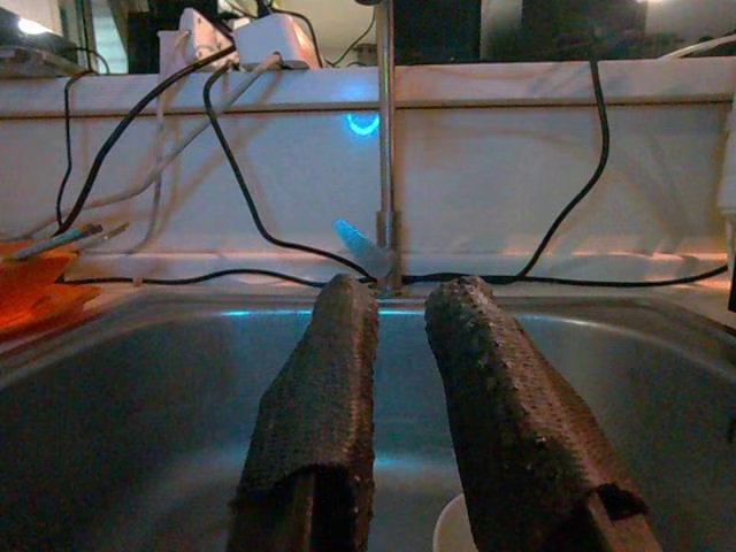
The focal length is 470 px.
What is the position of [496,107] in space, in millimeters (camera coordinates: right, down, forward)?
(138, -177, 486)

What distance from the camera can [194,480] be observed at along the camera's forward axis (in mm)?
431

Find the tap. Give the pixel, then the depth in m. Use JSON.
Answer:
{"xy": [386, 137], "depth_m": 0.456}

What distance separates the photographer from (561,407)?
6.2 cm

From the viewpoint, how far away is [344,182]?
1.670ft

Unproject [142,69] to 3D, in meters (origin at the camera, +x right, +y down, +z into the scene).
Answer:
(-0.277, -0.250, 0.557)

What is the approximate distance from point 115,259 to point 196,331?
0.623ft

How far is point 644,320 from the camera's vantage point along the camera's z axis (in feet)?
1.31

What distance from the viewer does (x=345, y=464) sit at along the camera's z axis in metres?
0.06

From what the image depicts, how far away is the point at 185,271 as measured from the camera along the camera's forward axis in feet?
1.79

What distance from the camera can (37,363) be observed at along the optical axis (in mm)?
320

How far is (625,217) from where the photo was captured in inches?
19.90

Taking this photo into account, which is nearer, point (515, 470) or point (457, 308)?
point (515, 470)

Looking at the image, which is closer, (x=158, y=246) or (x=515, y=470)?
(x=515, y=470)

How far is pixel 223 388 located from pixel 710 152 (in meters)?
0.57

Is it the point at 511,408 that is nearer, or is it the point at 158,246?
the point at 511,408

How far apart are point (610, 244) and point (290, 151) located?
0.38 meters

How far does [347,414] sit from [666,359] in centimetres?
37.6
